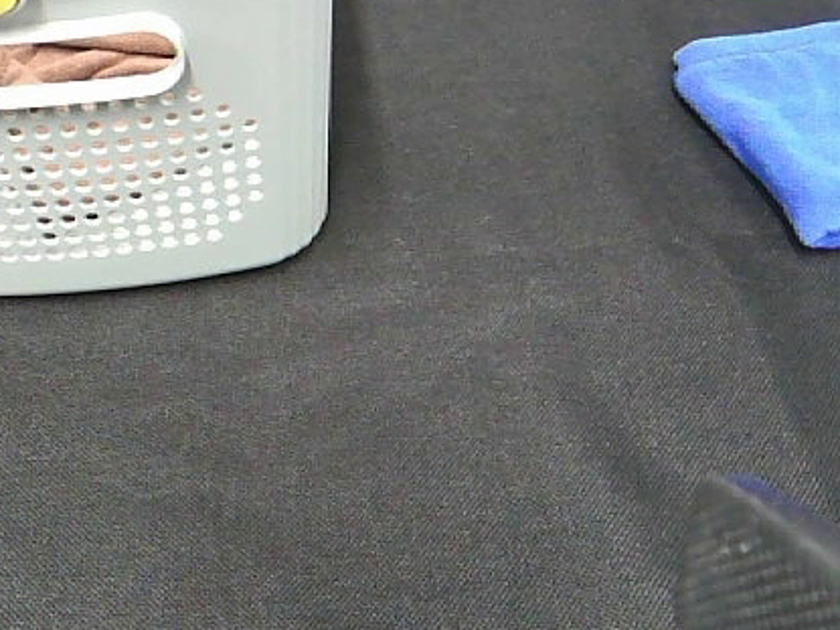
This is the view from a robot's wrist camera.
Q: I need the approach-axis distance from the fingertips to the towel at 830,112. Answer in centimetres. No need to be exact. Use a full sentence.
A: In the pointing direction, the distance still to close between the jaws and the towel at 830,112 is 36 centimetres.
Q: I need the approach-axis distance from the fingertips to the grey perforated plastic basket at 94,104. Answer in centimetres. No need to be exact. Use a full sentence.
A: In the pointing direction, the distance still to close between the jaws and the grey perforated plastic basket at 94,104 is 25 centimetres.
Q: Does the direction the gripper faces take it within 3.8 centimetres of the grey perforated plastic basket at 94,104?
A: No.
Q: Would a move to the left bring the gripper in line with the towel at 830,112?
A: No.
